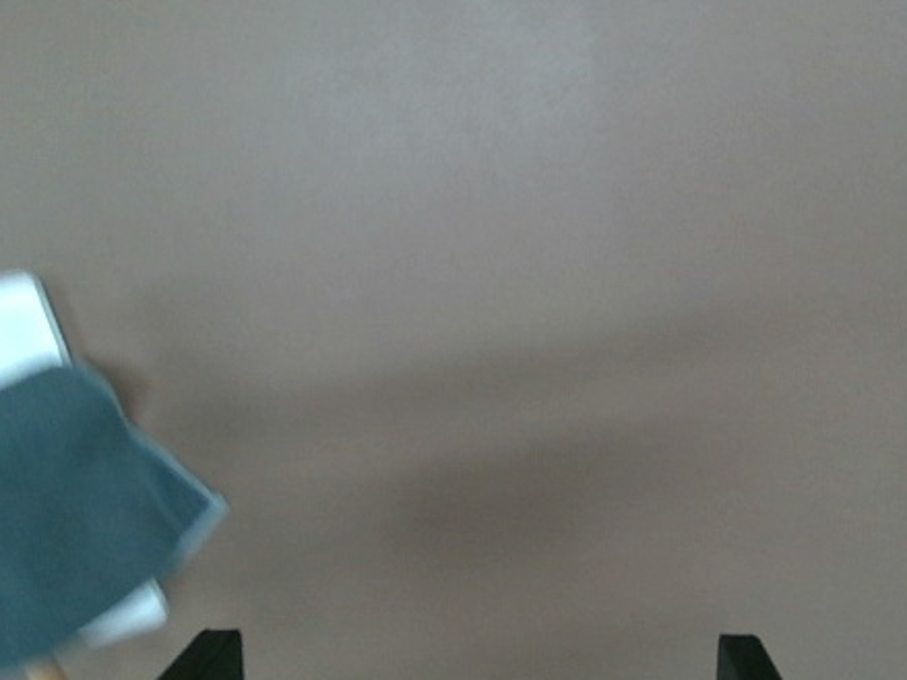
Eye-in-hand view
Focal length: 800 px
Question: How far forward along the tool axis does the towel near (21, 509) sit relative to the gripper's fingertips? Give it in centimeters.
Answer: Close to 26.6 cm.

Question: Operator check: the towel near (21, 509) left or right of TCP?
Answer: Left, judging by the image.

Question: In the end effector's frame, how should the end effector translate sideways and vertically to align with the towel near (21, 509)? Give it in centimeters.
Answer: The gripper should go 27.1 cm left and 5.3 cm down.

